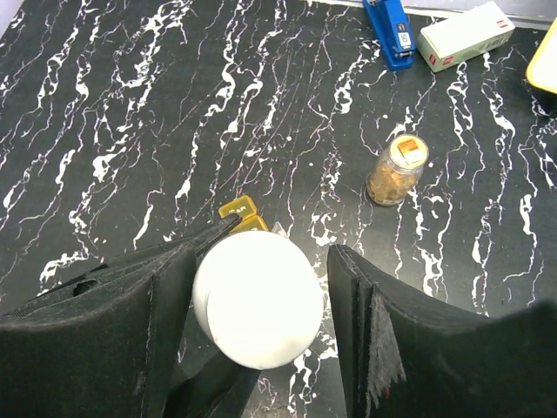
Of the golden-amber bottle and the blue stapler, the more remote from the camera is the blue stapler.
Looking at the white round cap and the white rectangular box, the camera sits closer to the white round cap.
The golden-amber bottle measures 0.049 m across.
